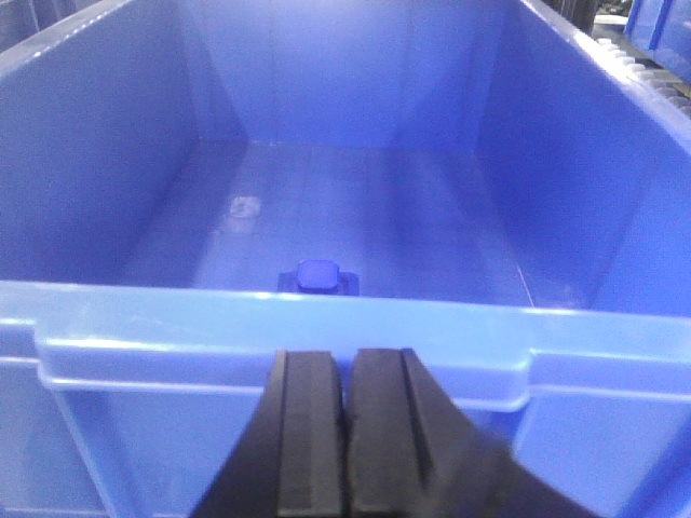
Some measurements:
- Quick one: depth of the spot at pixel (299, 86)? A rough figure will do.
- The camera is 57 cm from the spot at pixel (299, 86).
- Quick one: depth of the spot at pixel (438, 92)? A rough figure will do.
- The camera is 57 cm from the spot at pixel (438, 92).
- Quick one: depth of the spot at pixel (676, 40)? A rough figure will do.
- The camera is 84 cm from the spot at pixel (676, 40).
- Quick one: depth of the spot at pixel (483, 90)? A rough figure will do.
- The camera is 56 cm from the spot at pixel (483, 90).
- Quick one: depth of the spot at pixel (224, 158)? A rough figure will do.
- The camera is 57 cm from the spot at pixel (224, 158).
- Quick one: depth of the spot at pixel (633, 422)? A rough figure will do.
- The camera is 16 cm from the spot at pixel (633, 422).
